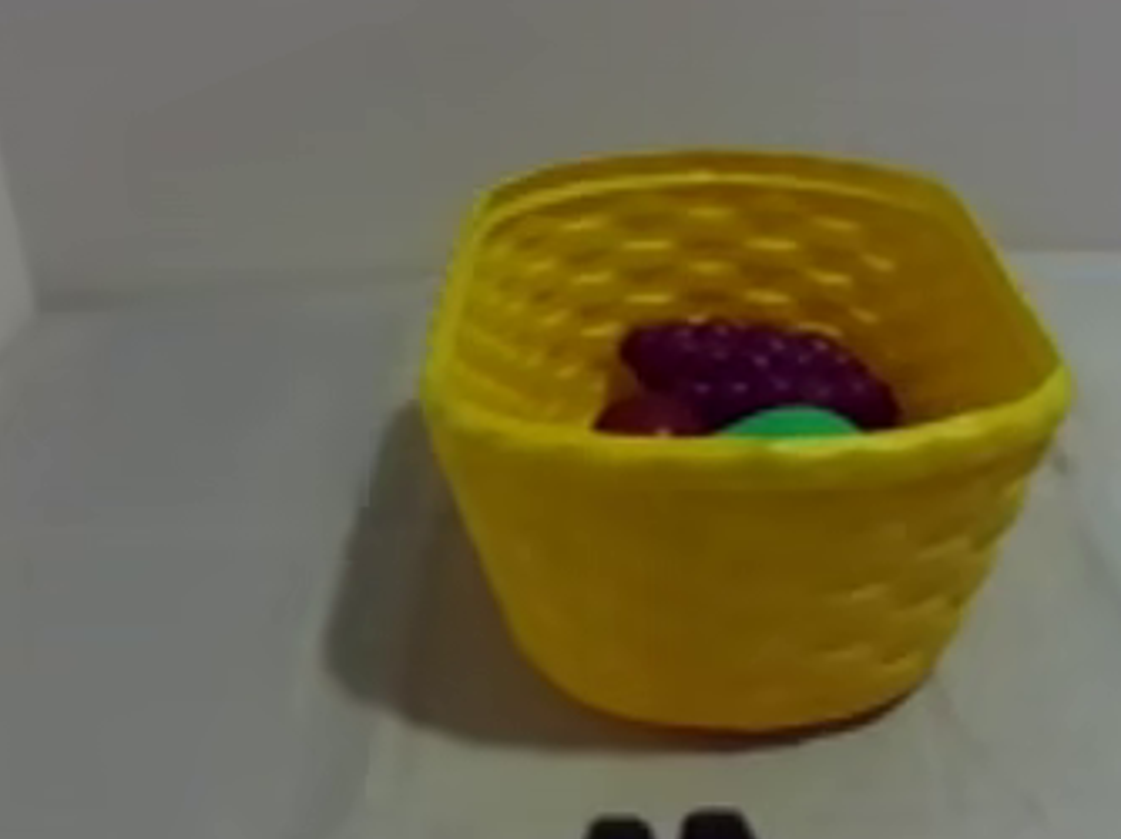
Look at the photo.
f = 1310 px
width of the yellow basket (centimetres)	16.6
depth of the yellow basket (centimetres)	34.8
